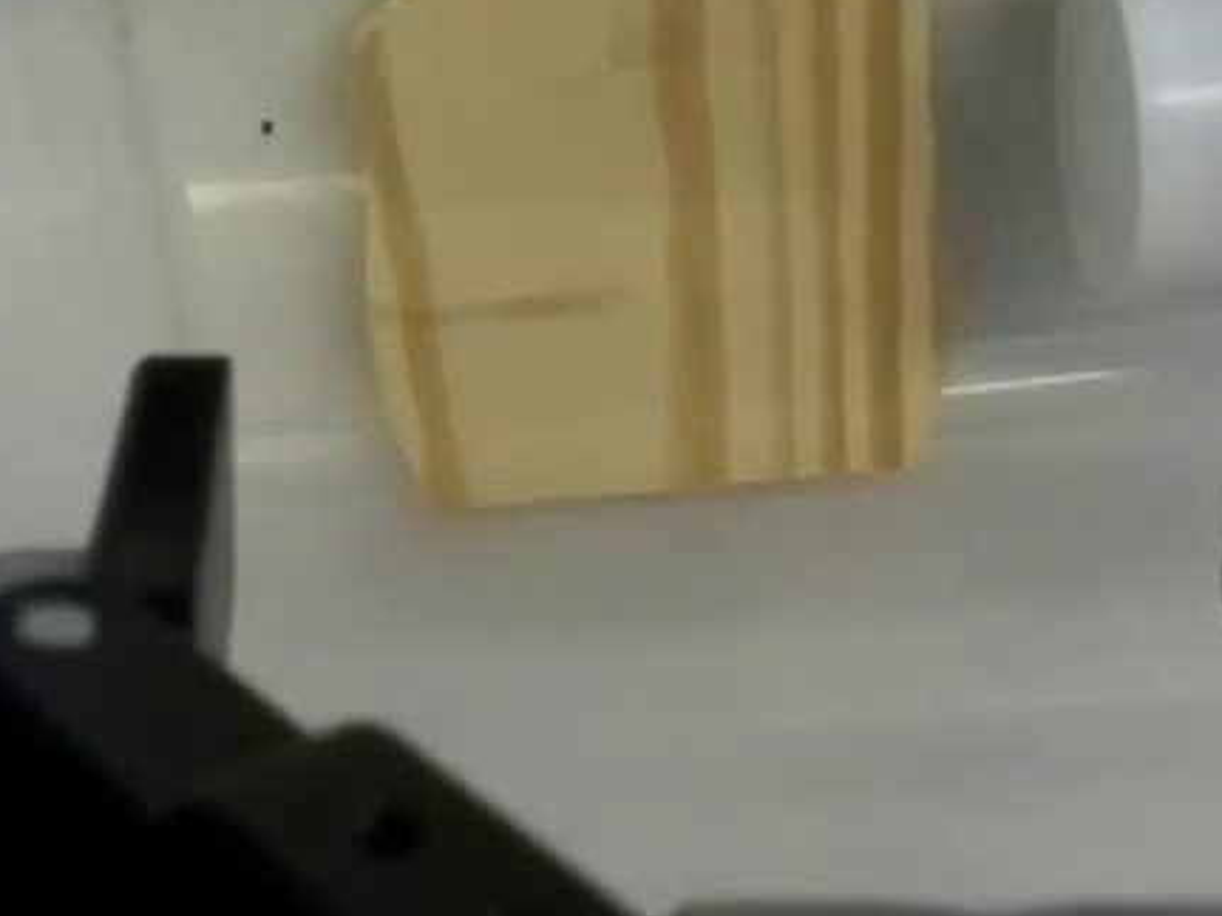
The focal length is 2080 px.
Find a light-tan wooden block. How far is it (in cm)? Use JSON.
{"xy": [636, 83], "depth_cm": 23.5}
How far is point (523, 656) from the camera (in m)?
0.27
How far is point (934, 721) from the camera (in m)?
0.28
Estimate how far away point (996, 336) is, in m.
0.25
